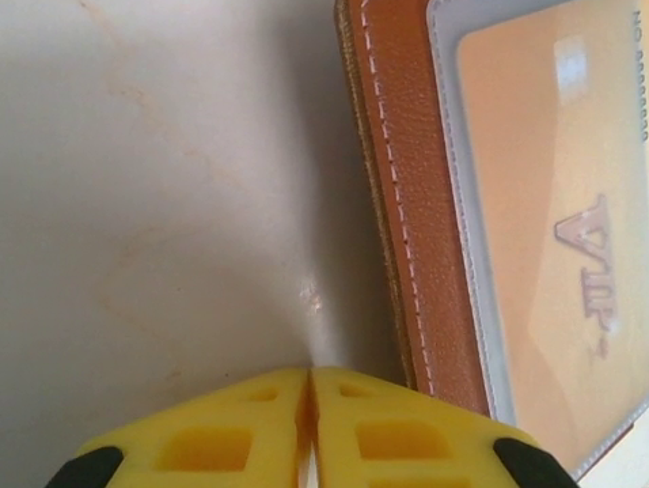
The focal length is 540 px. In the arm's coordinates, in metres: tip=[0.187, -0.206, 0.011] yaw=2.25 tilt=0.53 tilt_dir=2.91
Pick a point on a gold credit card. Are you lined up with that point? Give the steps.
Gold credit card: pixel (560, 80)
Going straight down, the gripper lands at: (308, 387)
Error right in the image ≈ 0.036 m
Error up in the image ≈ 0.052 m
Image right, in the arm's axes = (cos(yaw), sin(yaw)) = (cos(2.25), sin(2.25)) = (-0.628, 0.778)
Image up, in the arm's axes = (-sin(yaw), cos(yaw)) = (-0.778, -0.628)
Move = error right × image right + error up × image up = 0.036 × (-0.628, 0.778) + 0.052 × (-0.778, -0.628) = (-0.063, -0.005) m
Target = tip + move = (0.187, -0.206) + (-0.063, -0.005) = (0.124, -0.211) m
Distance to move = √((-0.063)² + (-0.005)²) = 0.063 m
Lined up (within 0.02 m)? 0.063 ≥ 0.02, so no
